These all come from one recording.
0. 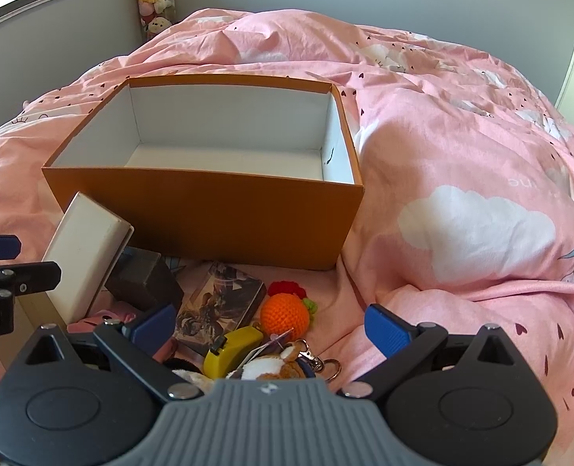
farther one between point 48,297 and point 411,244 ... point 411,244
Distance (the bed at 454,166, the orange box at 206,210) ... 0.272 m
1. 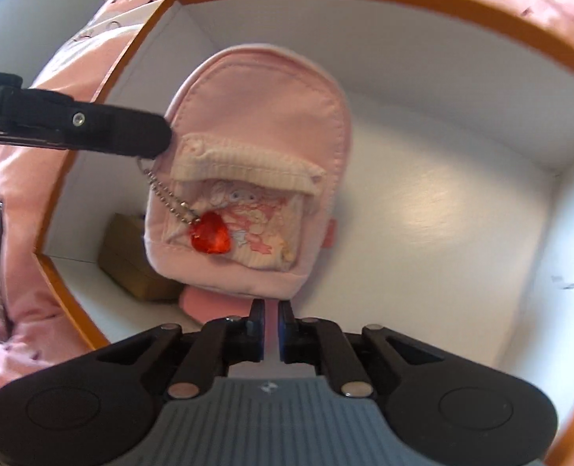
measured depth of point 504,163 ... 0.170 m
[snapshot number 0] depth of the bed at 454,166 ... 0.295 m
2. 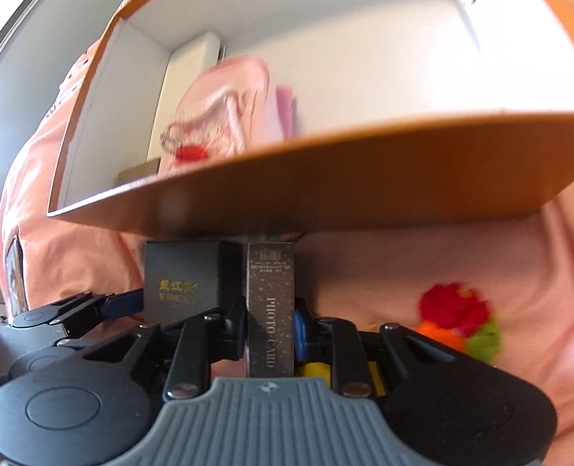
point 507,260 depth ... 0.127 m
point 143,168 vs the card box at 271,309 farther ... point 143,168
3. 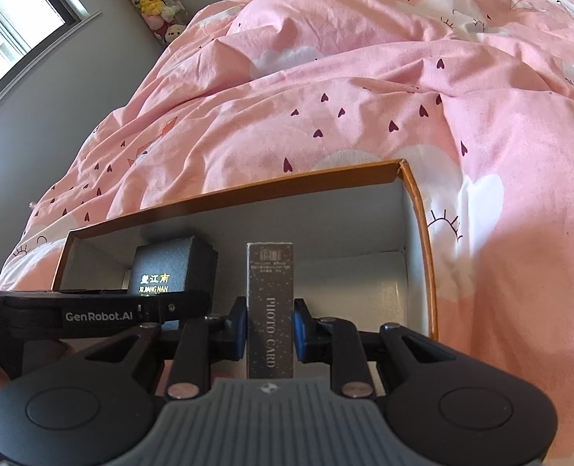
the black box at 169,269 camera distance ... 0.215 m
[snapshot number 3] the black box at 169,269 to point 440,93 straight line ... 0.328 m
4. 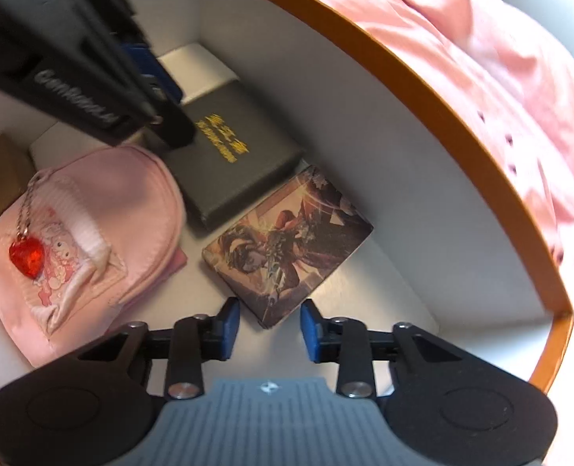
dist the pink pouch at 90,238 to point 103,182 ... 0.032 m
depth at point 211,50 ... 0.196 m
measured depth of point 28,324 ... 0.099 m
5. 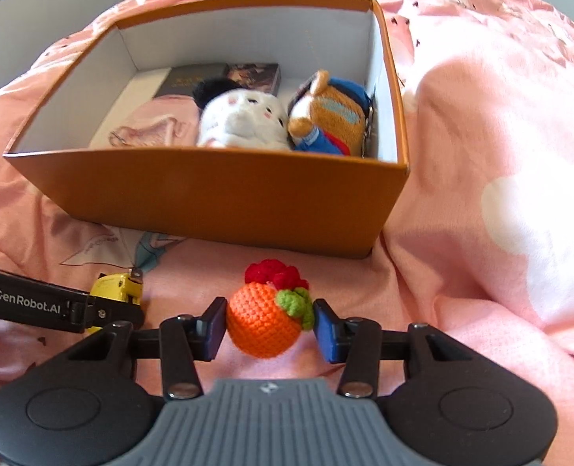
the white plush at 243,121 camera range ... 0.200 m
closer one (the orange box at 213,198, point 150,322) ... the orange box at 213,198
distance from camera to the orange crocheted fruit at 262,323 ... 0.119 m
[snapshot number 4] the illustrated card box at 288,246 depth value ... 0.145 m
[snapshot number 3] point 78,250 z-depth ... 0.246 m
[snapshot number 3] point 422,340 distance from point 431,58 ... 0.343 m
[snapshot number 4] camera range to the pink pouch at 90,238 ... 0.114 m
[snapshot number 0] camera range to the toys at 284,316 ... 0.245 m
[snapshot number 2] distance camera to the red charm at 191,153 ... 0.173 m
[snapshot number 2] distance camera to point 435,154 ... 0.073 m
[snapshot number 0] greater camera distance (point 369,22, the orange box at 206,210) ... point 369,22
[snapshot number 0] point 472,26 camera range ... 1.238 m
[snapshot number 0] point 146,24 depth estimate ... 1.611 m
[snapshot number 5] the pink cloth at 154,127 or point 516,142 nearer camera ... point 516,142
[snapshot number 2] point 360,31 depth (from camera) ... 0.197 m
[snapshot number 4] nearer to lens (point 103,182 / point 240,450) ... point 240,450
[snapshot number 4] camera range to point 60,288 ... 0.111 m
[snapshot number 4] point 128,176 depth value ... 0.134 m
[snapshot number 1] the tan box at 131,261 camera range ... 0.187 m
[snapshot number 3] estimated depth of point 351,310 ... 0.237 m
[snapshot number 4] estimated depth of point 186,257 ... 0.167 m
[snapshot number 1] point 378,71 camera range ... 0.177 m
